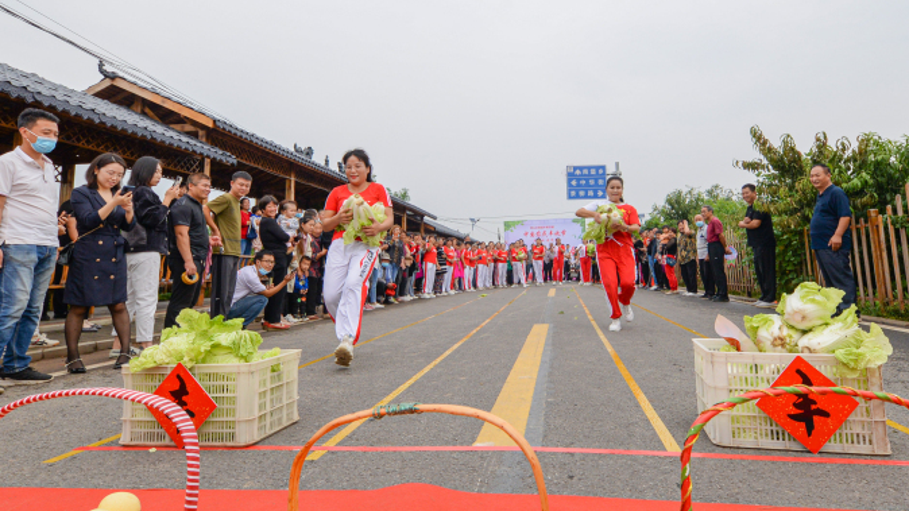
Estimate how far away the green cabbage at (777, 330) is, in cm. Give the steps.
Edges: (746, 331), (803, 333)
Actual size ≈ 33.4 cm
Size in pixels = √((803 − 746)² + (333 − 331)²) = 57 px
Focal length ≈ 490 px
Distance = focal length × actual size / size in pixels = 490 × 33.4 / 57 = 287.1 cm
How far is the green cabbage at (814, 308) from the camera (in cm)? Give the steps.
Edges: (783, 294), (831, 317)
Actual size ≈ 31.0 cm
Size in pixels = √((831 − 783)² + (317 − 294)²) = 53 px
Distance = focal length × actual size / size in pixels = 490 × 31.0 / 53 = 286.6 cm
